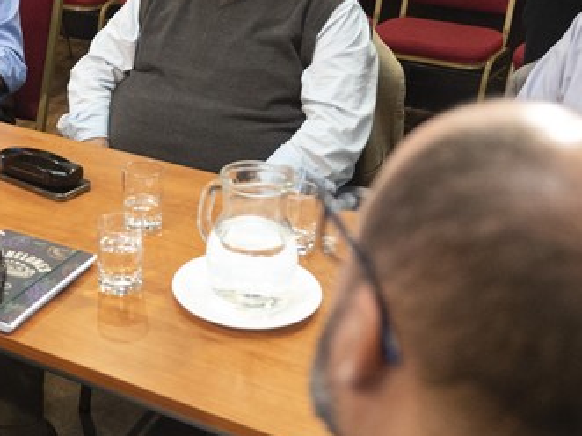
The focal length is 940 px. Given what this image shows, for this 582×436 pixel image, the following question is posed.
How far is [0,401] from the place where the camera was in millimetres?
1977

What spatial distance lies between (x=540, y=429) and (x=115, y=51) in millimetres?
2005

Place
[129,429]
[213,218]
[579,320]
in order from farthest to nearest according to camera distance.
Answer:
1. [129,429]
2. [213,218]
3. [579,320]

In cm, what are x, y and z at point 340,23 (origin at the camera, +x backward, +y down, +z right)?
(-215, -45, 11)

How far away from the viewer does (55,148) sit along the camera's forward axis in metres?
1.92

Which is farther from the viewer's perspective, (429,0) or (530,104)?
(429,0)

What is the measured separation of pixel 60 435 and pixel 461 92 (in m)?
2.82

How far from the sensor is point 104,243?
146 cm

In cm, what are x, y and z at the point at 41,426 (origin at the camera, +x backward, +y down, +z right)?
(-207, 46, -55)

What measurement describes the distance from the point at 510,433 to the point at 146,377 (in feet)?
2.53

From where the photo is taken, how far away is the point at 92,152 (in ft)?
6.35

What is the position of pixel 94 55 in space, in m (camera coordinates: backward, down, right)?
(-2.38, -0.42, -0.51)

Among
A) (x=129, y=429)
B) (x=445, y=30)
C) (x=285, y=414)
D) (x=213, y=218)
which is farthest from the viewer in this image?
(x=445, y=30)

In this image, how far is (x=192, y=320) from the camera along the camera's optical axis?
1377 millimetres

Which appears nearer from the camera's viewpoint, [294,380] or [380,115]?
[294,380]

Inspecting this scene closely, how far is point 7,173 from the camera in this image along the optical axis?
177 centimetres

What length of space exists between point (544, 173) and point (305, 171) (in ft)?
5.08

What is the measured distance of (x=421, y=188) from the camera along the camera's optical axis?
1.84 feet

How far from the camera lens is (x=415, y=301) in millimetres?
558

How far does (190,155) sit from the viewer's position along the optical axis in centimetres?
226

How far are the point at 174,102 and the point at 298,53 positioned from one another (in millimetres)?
320

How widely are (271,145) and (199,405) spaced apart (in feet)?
3.61

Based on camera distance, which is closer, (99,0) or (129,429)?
(129,429)
